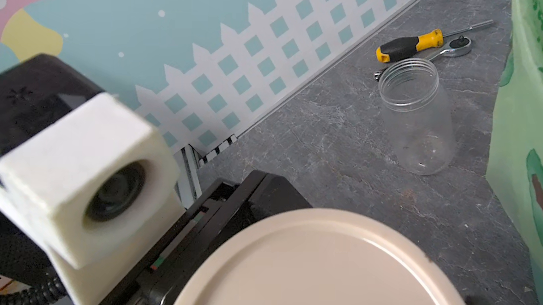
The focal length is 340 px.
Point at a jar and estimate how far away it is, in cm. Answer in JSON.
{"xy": [417, 118], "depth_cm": 35.4}
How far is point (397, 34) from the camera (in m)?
0.625
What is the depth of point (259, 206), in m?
0.152
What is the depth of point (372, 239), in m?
0.101
